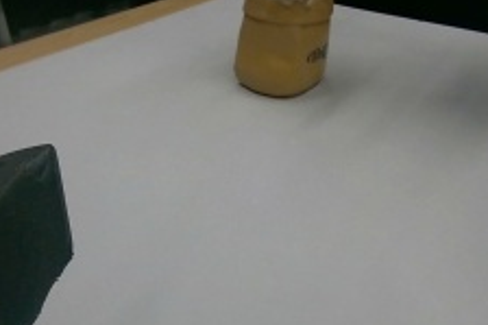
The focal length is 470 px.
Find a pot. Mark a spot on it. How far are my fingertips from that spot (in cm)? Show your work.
Where the fingertips would meet: pixel (310, 187), depth ≈ 11.2 cm
Pot: pixel (282, 38), depth ≈ 36.5 cm
Ahead = object depth − fingertip depth = 36.5 − 11.2 = 25.3 cm
Right of the fingertips ≈ 0.1 cm
Down from the fingertips ≈ -11.1 cm
Straight-line distance = √(ahead² + right² + down²) = √(25.3² + 0.1² + (-11.1)²) = 27.6 cm
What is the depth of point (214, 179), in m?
0.295
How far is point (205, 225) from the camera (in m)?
0.259
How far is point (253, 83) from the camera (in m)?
0.389
